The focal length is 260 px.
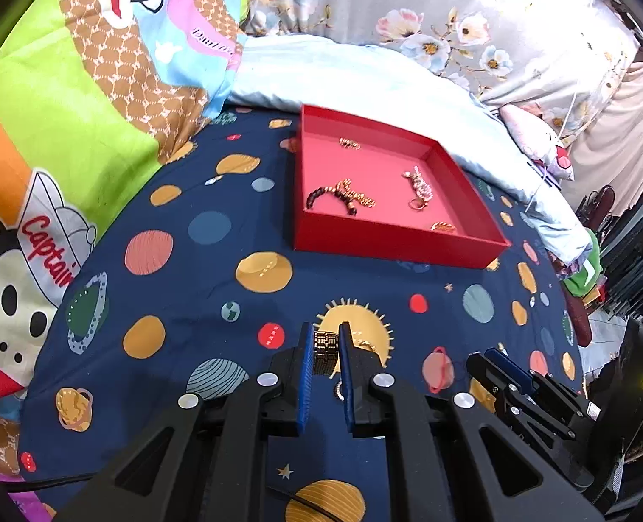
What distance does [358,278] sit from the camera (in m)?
0.232

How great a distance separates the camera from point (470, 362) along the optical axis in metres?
0.168

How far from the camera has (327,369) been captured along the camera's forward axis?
12.0 cm

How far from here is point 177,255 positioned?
19.9cm

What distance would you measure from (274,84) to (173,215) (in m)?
0.324

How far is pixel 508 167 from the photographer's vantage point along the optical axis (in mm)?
522

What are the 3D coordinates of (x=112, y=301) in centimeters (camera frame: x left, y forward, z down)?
(16.7, 15.7, 3.2)

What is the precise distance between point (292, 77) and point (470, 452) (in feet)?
1.887

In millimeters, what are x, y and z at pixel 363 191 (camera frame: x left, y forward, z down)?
(-52, 312, -86)

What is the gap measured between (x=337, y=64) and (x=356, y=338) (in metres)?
0.789

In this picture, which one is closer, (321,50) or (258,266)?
(258,266)

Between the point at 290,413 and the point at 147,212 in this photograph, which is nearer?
the point at 290,413

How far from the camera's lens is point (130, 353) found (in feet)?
0.460

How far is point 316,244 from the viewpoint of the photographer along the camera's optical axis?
22.6cm

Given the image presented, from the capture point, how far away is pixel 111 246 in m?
0.185

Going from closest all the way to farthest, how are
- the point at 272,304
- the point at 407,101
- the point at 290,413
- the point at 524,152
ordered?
the point at 290,413 → the point at 272,304 → the point at 407,101 → the point at 524,152

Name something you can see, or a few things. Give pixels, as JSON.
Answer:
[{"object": "cartoon quilt", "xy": [49, 249]}, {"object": "gold mesh band", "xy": [326, 353]}]

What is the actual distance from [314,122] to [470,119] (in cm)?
71.9
